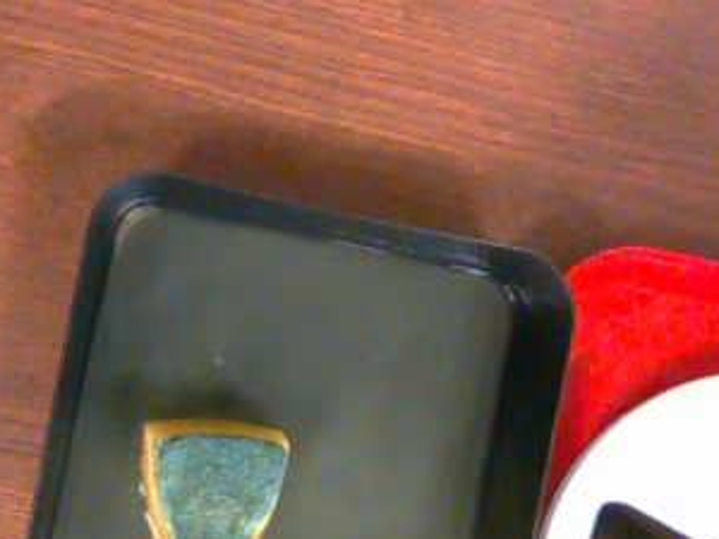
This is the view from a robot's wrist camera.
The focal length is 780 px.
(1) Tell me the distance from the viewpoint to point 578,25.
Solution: ~14.8 inches
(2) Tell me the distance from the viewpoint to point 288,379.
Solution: ~12.8 inches
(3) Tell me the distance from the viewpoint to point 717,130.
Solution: ~15.4 inches
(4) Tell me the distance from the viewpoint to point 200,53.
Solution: ~13.0 inches
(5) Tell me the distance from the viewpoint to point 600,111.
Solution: ~14.8 inches
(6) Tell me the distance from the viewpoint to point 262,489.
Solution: ~11.7 inches
